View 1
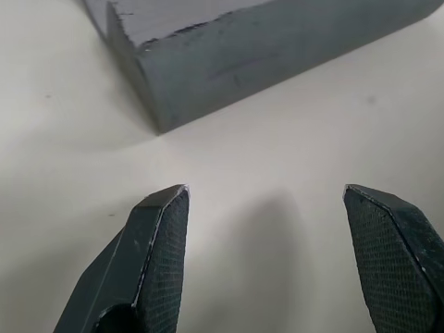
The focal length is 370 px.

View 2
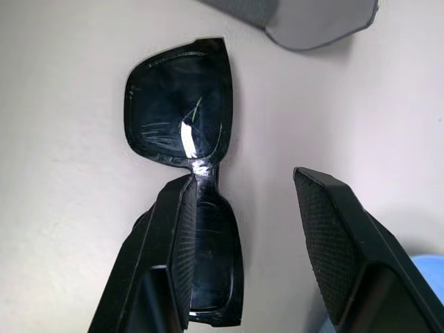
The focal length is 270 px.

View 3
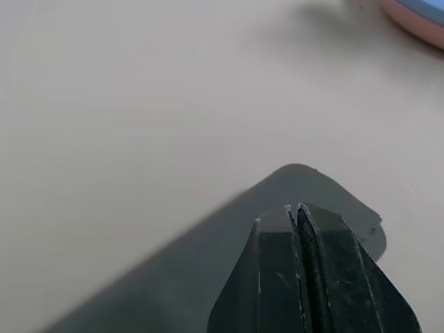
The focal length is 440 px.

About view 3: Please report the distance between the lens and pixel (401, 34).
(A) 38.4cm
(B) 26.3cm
A
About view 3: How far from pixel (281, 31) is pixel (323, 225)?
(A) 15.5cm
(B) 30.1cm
B
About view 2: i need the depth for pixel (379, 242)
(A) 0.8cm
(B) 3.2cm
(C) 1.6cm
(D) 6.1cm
D
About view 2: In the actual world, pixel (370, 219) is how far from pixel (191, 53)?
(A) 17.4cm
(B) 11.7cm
B
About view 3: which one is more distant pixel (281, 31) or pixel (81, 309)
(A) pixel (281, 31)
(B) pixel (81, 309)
A
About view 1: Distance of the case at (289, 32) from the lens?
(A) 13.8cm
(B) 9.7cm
A
